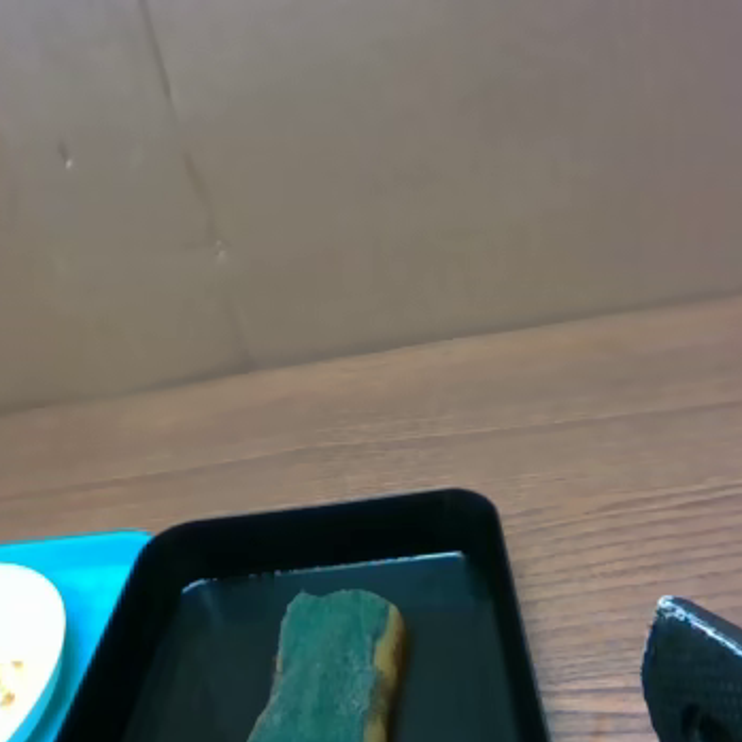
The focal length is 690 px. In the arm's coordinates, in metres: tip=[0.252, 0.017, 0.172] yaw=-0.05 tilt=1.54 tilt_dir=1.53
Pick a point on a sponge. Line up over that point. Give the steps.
Sponge: at (343, 630)
Spot straight below the gripper: below the picture
Offset right in the picture ~ -0.022 m
Offset up in the picture ~ 0.151 m
Picture right, in the arm's axes = (cos(yaw), sin(yaw)) = (cos(-0.05), sin(-0.05)) = (0.999, -0.050)
Picture up, in the arm's axes = (-sin(yaw), cos(yaw)) = (0.050, 0.999)
Move = offset right * picture right + offset up * picture up = -0.022 * (0.999, -0.050) + 0.151 * (0.050, 0.999) = (-0.014, 0.152) m
Goal = tip + move = (0.252, 0.017) + (-0.014, 0.152) = (0.238, 0.169) m
Distance to move = sqrt((-0.014)**2 + 0.152**2) = 0.153 m
Lined up before moving (within 0.02 m)? 0.153 >= 0.02, so no
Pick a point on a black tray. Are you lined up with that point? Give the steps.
Black tray: at (173, 694)
Spot straight below the gripper: below the picture
Offset right in the picture ~ -0.107 m
Offset up in the picture ~ 0.152 m
Picture right, in the arm's axes = (cos(yaw), sin(yaw)) = (cos(-0.05), sin(-0.05)) = (0.999, -0.050)
Picture up, in the arm's axes = (-sin(yaw), cos(yaw)) = (0.050, 0.999)
Move = offset right * picture right + offset up * picture up = -0.107 * (0.999, -0.050) + 0.152 * (0.050, 0.999) = (-0.099, 0.157) m
Goal = tip + move = (0.252, 0.017) + (-0.099, 0.157) = (0.153, 0.174) m
Distance to move = sqrt((-0.099)**2 + 0.157**2) = 0.186 m
Lined up (within 0.02 m)? 0.186 >= 0.02, so no
